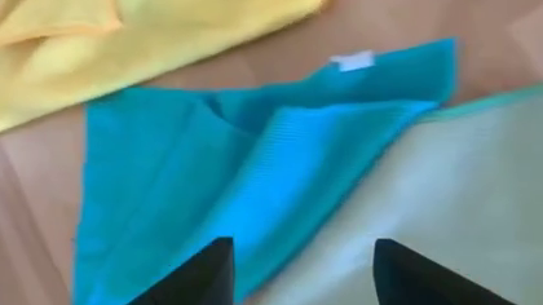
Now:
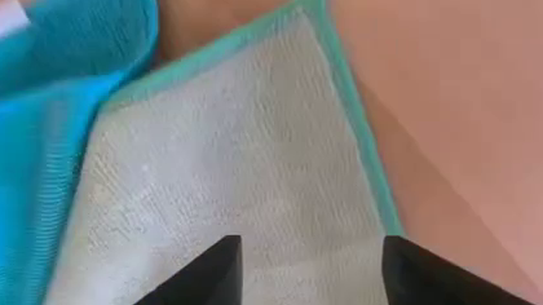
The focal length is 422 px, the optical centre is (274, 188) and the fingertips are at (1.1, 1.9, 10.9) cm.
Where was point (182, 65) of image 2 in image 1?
[470, 106]
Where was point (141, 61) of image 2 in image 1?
[445, 99]
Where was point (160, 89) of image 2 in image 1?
[458, 117]
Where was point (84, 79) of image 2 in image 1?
[414, 101]
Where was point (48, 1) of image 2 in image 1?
[386, 56]
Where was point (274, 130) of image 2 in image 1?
[514, 158]
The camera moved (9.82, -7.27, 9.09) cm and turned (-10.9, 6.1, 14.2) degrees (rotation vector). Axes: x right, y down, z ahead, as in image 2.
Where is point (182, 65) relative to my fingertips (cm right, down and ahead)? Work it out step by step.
Same point in image 1: (470, 106)
Lens distortion: small
With the camera's turn undone = (470, 106) rotated by (10.9, -6.1, -14.2) degrees = (393, -18)
Shift in x = 393 − 182 = 211 px
Pixels from centre = 393 − 274 = 119 px
Depth = (focal length × move right − pixels from centre × move ahead) ÷ shift = (422 × 9.82 − 119 × 9.09) ÷ 211 = (4144.04 − 1081.71) ÷ 211 = 3062.33 ÷ 211 = 14.5 cm
Right of the camera = (x − centre x) × depth ÷ focal length = (182 − 274) × 14.5 ÷ 422 = -3.2 cm
Down from the camera = (y − centre y) × depth ÷ focal length = (65 − 188) × 14.5 ÷ 422 = -4.2 cm
From the fingertips = (right, down, depth) − fingertips = (-3.2, -4.2, 14.5) − (1.1, 1.9, 10.9) = (-4.3, -6.1, 3.6) cm
Would the fingertips close on that exact spot? no
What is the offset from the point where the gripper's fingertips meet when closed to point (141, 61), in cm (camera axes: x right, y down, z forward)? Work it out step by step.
Same point in image 1: (445, 99)
Lens distortion: small
With the camera's turn undone = (445, 99) rotated by (10.9, -6.1, -14.2) degrees = (367, -20)
Shift in x = 367 − 141 = 226 px
Pixels from centre = 367 − 274 = 93 px
Depth = (focal length × move right − pixels from centre × move ahead) ÷ shift = (422 × 9.82 − 93 × 9.09) ÷ 226 = (4144.04 − 845.37) ÷ 226 = 3298.67 ÷ 226 = 14.6 cm
Right of the camera = (x − centre x) × depth ÷ focal length = (141 − 274) × 14.6 ÷ 422 = -4.6 cm
Down from the camera = (y − centre y) × depth ÷ focal length = (61 − 188) × 14.6 ÷ 422 = -4.4 cm
From the fingertips = (right, down, depth) − fingertips = (-4.6, -4.4, 14.6) − (1.1, 1.9, 10.9) = (-5.7, -6.3, 3.7) cm
Would the fingertips close on that exact spot? no
